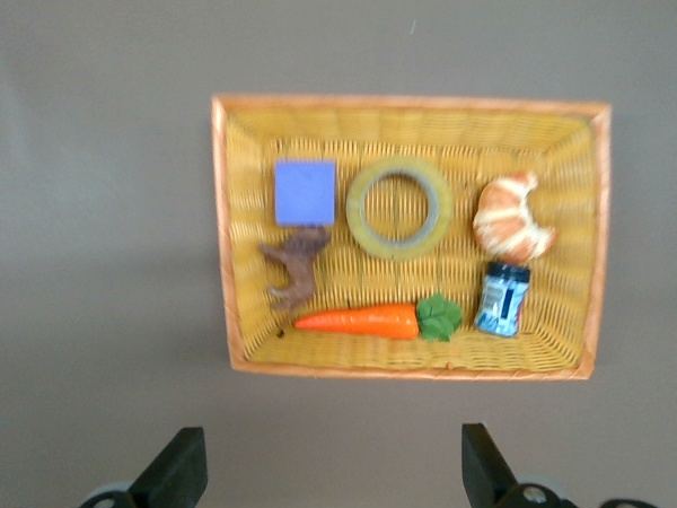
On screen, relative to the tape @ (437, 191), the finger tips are lower.
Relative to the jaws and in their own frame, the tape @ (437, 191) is 9 centimetres to the right, 11 centimetres up and 31 centimetres forward.
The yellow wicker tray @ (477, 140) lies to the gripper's right.
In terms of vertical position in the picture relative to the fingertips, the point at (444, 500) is further down.
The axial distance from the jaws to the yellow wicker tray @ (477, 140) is 33 centimetres.
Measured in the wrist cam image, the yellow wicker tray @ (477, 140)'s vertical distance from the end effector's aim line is 17 centimetres up.
